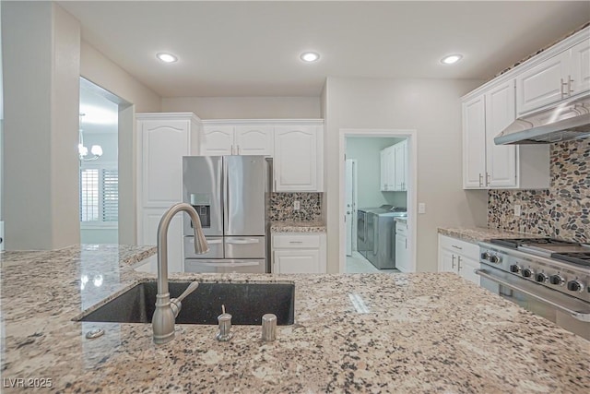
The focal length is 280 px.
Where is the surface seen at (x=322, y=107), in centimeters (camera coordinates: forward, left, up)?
(364, -35, 116)

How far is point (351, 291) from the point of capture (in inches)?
44.0

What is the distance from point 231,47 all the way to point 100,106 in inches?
112

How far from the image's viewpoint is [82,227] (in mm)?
5637

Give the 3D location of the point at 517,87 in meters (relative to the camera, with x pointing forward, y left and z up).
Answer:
(2.42, -1.92, 0.95)

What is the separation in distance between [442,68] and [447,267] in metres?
2.09

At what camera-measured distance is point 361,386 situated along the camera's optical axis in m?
0.56

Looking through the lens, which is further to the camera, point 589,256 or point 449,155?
point 449,155

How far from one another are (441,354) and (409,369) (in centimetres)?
11

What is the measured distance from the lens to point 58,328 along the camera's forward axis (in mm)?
778

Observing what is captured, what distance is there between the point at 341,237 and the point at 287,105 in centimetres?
197

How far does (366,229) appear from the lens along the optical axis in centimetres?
541

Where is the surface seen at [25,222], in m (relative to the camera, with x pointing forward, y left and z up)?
(1.86, 1.79, -0.17)

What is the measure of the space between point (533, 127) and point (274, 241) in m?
2.44

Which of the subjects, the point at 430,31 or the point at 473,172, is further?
the point at 473,172

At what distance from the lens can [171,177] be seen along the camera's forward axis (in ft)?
10.5

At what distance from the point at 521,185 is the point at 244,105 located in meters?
3.23

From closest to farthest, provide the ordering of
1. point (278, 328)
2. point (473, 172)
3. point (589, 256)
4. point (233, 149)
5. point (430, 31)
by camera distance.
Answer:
point (278, 328) < point (589, 256) < point (430, 31) < point (473, 172) < point (233, 149)

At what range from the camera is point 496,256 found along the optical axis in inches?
88.8

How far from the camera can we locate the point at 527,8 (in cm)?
197

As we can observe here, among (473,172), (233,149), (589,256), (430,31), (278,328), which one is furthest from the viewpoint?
(233,149)

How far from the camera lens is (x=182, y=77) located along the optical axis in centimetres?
315

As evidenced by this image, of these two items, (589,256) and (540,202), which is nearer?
(589,256)
